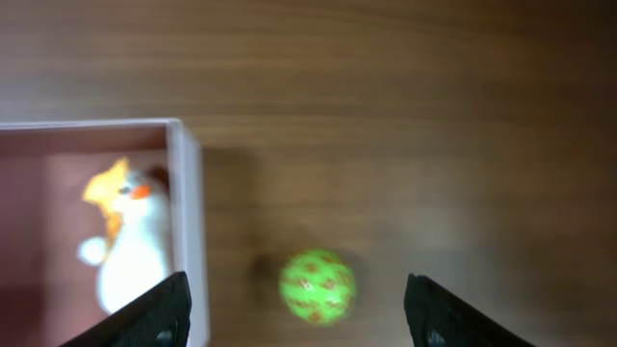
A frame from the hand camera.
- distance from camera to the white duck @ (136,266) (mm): 234
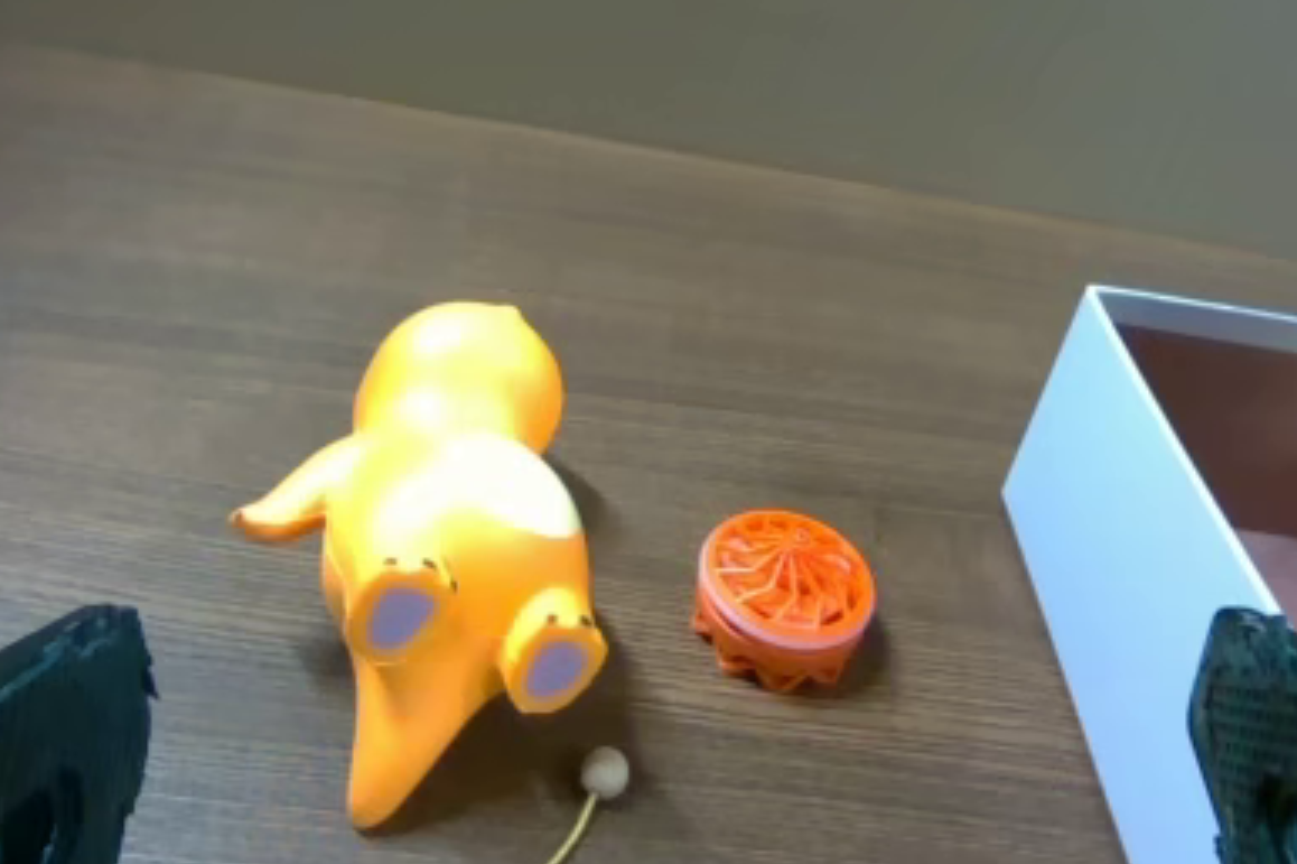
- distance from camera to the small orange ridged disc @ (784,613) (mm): 305
